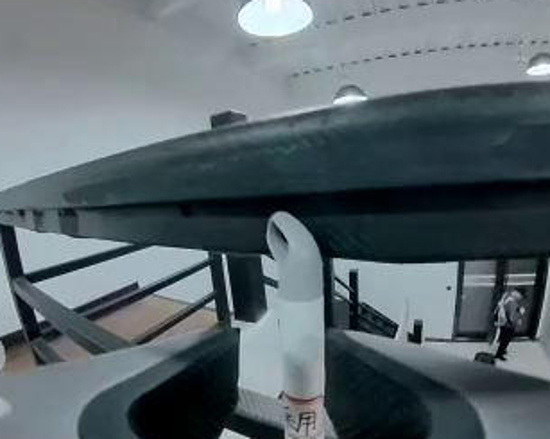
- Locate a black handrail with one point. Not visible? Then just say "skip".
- (522, 160)
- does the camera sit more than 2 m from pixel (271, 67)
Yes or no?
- Yes
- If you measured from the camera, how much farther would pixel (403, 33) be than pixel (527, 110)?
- 2.8 m
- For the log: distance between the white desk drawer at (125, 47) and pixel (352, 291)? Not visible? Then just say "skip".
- skip
